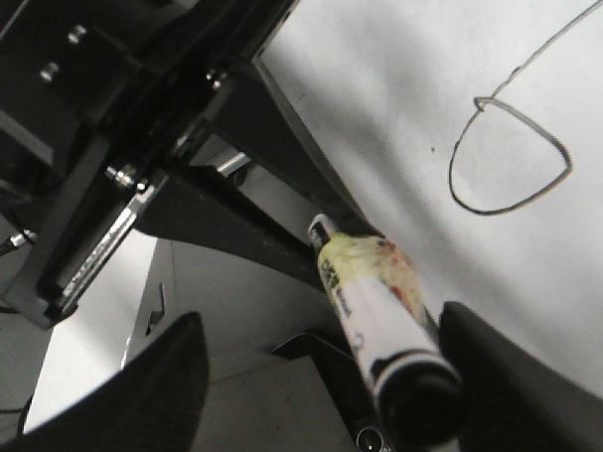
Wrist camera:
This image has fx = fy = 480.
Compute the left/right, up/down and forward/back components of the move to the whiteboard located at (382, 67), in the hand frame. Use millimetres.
37 millimeters to the right, 51 millimeters up, 193 millimeters forward.

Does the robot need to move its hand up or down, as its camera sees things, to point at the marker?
Up.

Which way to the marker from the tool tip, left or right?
Right.

